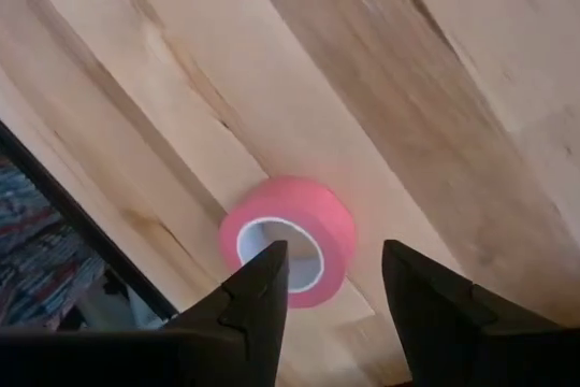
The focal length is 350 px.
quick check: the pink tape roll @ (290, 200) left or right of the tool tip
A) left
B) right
A
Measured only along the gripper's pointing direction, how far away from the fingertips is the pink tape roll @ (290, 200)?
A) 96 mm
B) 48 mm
B
